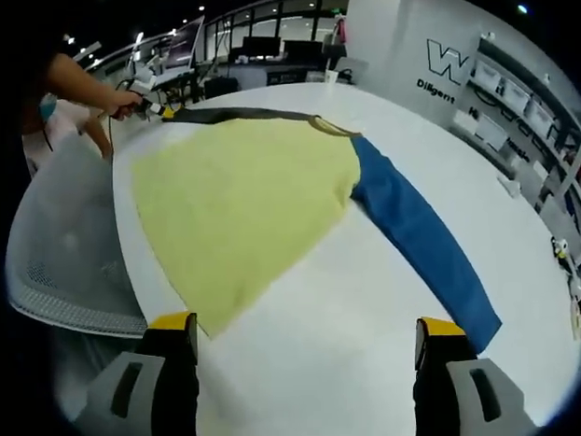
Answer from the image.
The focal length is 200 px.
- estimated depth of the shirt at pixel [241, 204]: 24 cm
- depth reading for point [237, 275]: 18 cm
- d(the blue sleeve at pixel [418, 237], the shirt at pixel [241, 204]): 23 cm
